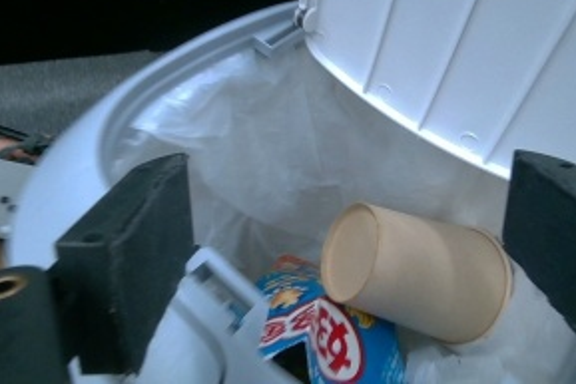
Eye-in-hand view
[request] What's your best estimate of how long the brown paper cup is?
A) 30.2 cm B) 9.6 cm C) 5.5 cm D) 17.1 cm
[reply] B) 9.6 cm
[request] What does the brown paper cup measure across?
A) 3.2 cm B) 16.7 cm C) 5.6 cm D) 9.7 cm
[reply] C) 5.6 cm
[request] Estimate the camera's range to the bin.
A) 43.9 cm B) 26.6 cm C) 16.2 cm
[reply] C) 16.2 cm
